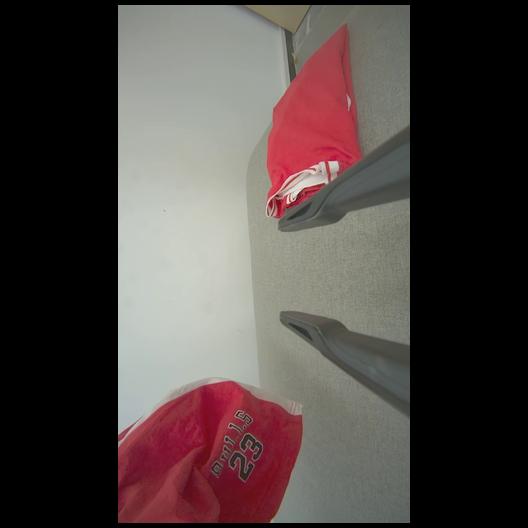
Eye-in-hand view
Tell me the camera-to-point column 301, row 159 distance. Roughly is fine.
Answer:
About 262 mm from the camera.
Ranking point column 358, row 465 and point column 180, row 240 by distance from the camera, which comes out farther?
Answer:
Point column 180, row 240 is farther.
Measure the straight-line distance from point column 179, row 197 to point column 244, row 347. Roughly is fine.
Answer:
Approximately 502 mm.
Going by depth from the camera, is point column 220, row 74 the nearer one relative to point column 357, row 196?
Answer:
Nope.
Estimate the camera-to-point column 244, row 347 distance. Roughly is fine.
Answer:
The camera is 652 mm from point column 244, row 347.
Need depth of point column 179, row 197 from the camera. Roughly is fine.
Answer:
Roughly 603 mm.
